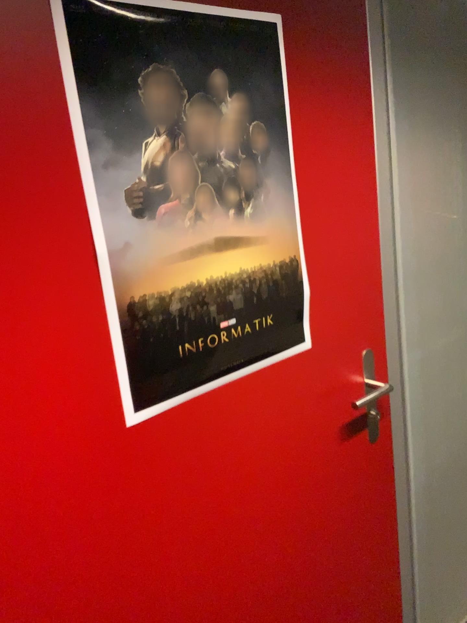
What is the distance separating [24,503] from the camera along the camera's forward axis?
28.5 inches

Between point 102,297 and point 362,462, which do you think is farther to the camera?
point 362,462

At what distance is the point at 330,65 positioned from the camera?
1.04 metres

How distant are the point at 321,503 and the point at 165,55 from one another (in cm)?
94

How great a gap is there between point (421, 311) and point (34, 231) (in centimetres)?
104

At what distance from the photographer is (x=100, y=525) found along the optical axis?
80 centimetres

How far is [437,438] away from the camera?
147cm

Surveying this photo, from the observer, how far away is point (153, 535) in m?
0.87

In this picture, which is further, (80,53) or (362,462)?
(362,462)

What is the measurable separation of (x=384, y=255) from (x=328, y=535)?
2.13 ft

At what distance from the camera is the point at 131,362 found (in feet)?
2.60

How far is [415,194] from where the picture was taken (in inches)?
51.8

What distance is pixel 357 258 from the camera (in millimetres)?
1154

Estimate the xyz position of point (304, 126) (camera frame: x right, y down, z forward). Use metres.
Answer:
(0.14, -0.35, 1.01)

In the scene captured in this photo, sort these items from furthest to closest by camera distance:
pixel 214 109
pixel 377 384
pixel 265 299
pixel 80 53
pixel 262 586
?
pixel 377 384 > pixel 262 586 > pixel 265 299 > pixel 214 109 > pixel 80 53

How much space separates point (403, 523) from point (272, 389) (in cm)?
69

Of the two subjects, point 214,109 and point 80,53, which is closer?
point 80,53

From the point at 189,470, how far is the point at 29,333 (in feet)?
1.24

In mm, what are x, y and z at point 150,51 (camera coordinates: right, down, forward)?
(-118, -368, 757)

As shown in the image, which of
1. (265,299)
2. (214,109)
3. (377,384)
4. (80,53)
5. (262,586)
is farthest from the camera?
(377,384)

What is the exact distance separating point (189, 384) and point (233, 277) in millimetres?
198

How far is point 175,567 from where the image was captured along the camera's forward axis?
2.97ft

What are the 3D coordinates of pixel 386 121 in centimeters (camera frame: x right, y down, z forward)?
(35, -41, 118)
